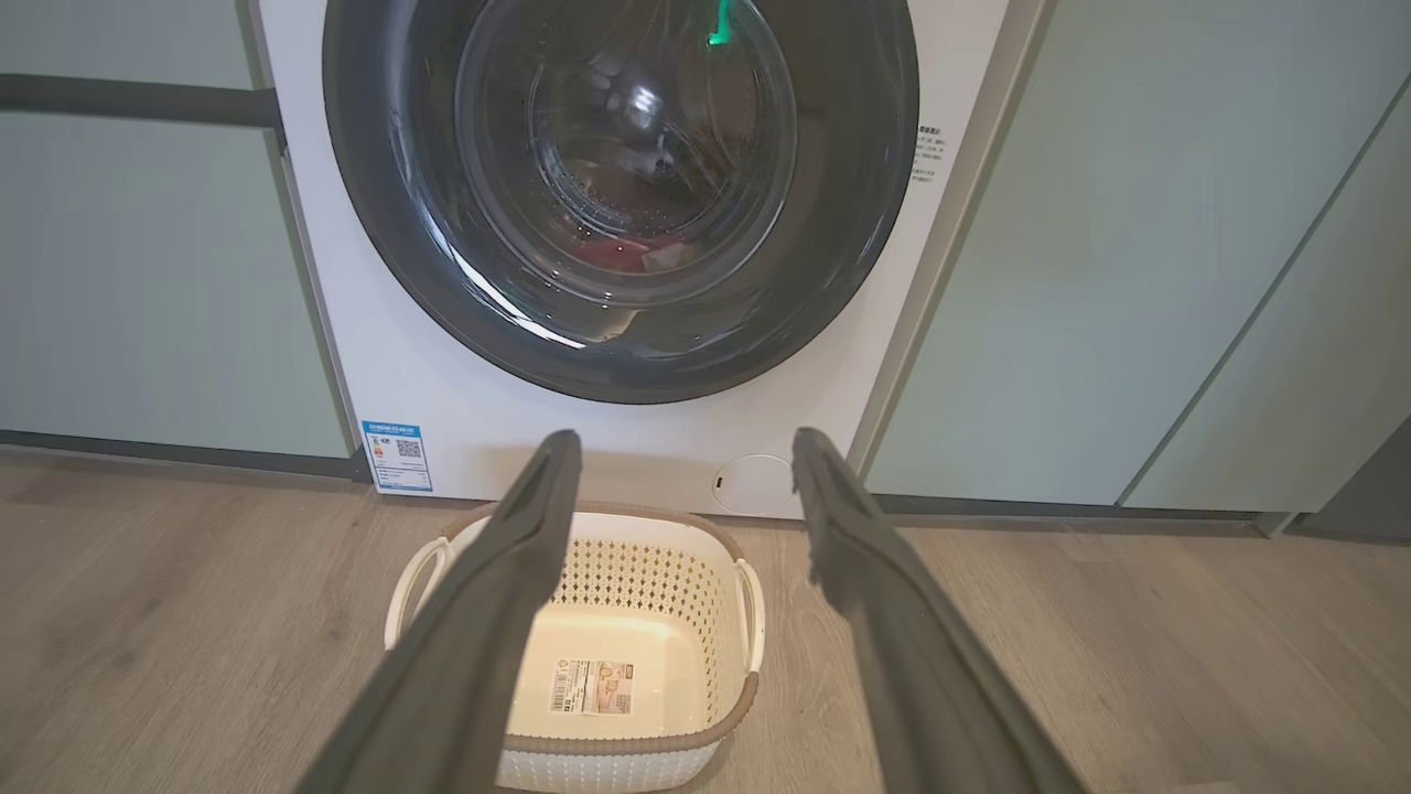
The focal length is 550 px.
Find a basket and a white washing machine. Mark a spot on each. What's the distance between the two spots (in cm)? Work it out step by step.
Basket: pixel (648, 624), depth ≈ 63.0 cm
White washing machine: pixel (620, 183), depth ≈ 53.1 cm
Difference in the image plane ≈ 47.7 cm
Depth difference = 63.0 - 53.1 = 9.9 cm
Distance = √(difference in the image plane² + depth difference²) = √(47.7² + 9.9²) = 48.7 cm
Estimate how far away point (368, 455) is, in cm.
68.9
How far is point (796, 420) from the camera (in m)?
0.675
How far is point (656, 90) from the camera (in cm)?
48.4
